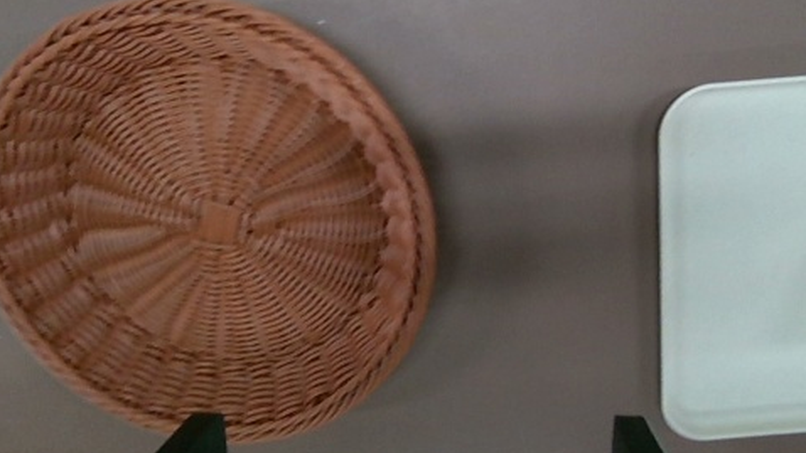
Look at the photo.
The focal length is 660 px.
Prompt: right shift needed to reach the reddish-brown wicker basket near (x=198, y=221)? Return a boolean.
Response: false

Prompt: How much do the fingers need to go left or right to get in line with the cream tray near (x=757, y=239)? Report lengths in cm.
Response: 21.3 to the right

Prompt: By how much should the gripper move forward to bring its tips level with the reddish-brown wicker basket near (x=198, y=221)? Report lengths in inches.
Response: 11.3

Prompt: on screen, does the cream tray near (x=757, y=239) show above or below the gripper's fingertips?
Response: above

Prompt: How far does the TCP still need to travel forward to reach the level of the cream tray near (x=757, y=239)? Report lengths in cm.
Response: 29.4

